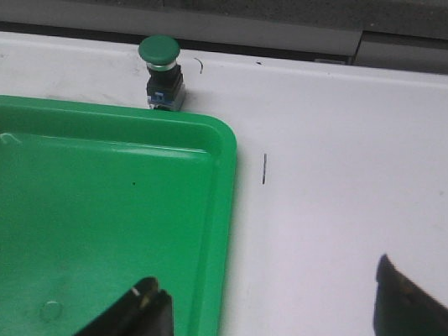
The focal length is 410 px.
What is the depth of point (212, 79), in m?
0.479
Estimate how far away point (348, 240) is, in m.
0.382
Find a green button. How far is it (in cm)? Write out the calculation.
Pixel: (158, 49)
Edges: (138, 50), (179, 50)
Size in pixels = 179 - 138 = 41 px
Physical size ≈ 3.7 cm
Depth = focal length * physical size / size in pixels = 410 * 3.7 / 41 = 37.0 cm
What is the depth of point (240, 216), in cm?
38.4
